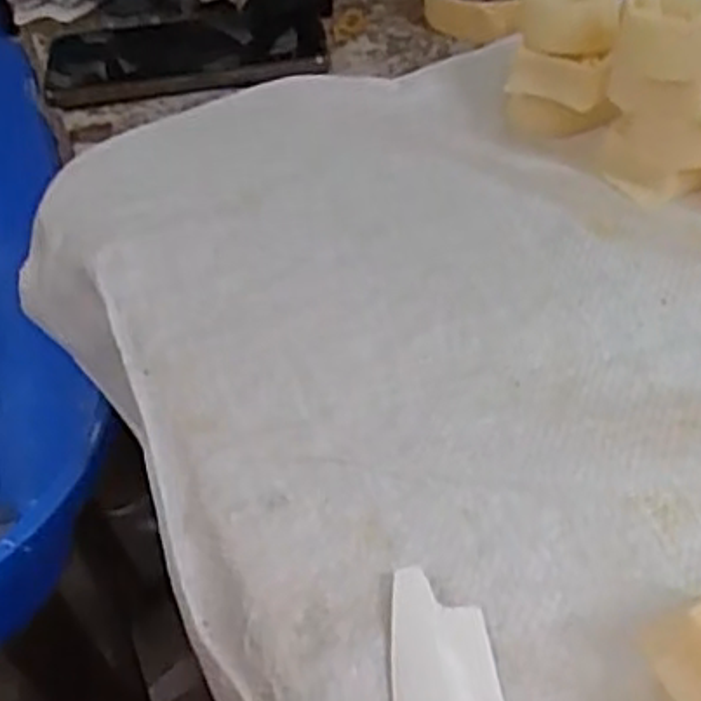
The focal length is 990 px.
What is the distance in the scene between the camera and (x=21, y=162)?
0.809 metres

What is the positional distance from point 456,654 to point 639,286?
176mm

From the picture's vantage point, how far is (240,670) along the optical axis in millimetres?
314

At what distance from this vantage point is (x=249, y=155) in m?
0.486

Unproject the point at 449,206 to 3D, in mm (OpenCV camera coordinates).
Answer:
(46, -67, 455)

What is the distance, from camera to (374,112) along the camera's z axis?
20.32 inches

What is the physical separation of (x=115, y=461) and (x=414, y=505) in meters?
0.931

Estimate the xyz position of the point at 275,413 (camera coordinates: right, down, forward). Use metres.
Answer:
(-0.028, 0.023, 0.371)

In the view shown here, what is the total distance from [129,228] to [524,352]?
201 millimetres

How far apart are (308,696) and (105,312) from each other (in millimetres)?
206

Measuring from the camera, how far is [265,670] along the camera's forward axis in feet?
1.012

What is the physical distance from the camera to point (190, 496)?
362 millimetres

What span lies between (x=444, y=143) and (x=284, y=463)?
219 millimetres

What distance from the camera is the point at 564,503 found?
33.4cm

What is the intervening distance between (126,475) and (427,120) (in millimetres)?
819

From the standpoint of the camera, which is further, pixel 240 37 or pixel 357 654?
pixel 240 37

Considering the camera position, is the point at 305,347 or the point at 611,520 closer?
the point at 611,520

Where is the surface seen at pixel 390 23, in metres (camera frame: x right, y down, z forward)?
(0.026, -0.210, 0.627)

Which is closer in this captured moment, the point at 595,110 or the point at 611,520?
the point at 611,520

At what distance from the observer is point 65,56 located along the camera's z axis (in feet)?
2.398

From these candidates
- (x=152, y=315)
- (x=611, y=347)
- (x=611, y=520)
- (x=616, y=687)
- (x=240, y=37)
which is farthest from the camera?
(x=240, y=37)

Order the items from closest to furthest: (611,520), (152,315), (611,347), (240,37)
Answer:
(611,520) → (611,347) → (152,315) → (240,37)

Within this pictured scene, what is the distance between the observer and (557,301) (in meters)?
0.401
